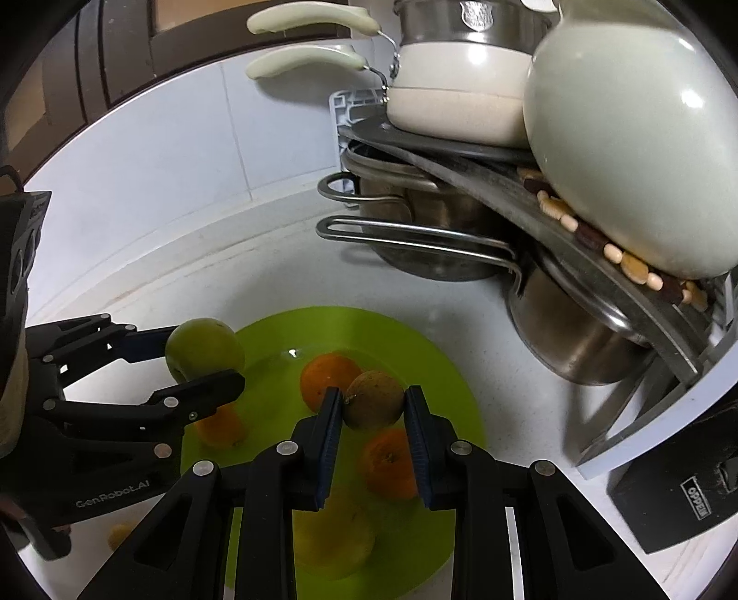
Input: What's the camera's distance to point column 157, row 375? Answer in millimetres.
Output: 214 millimetres.
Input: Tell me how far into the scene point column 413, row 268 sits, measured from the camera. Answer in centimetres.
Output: 27.3 centimetres.
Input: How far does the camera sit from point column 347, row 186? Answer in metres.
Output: 0.346 metres.
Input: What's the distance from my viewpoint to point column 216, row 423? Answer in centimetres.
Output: 15.2 centimetres.
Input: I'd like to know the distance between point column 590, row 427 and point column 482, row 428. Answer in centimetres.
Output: 10.4 centimetres.
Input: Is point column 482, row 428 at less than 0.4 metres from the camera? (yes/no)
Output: Yes.
